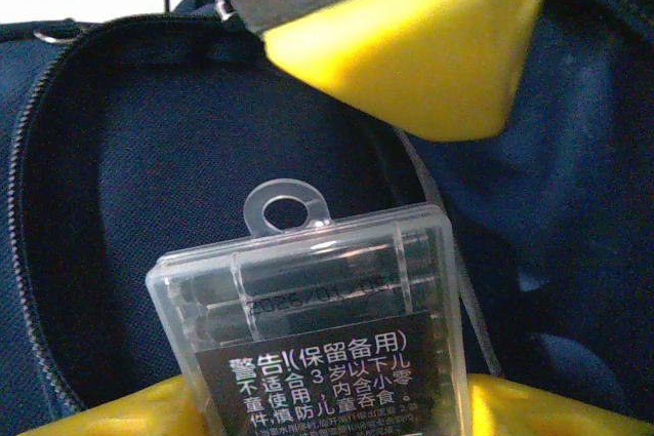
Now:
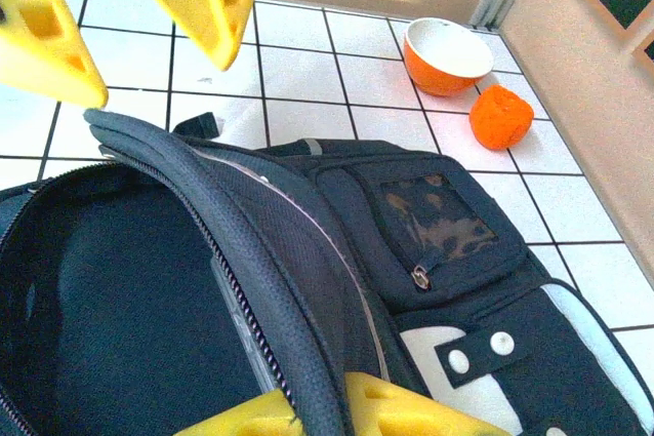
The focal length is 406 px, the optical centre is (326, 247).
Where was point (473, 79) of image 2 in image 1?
out of view
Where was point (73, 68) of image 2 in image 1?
moved
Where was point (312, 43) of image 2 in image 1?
out of view
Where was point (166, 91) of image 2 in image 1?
out of view
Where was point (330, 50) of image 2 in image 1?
out of view
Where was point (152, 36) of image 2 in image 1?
out of view
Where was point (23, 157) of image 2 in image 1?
out of view
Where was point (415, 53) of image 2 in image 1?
out of view
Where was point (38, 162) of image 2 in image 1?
out of view
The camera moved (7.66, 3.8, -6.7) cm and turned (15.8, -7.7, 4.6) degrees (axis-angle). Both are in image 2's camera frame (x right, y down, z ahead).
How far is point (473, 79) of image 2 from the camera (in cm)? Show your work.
In image 1: out of view, so can't triangulate
Estimated depth ≈ 48.0 cm
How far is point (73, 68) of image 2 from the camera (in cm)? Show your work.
In image 1: it moved, so can't triangulate
Estimated depth ≈ 14.2 cm
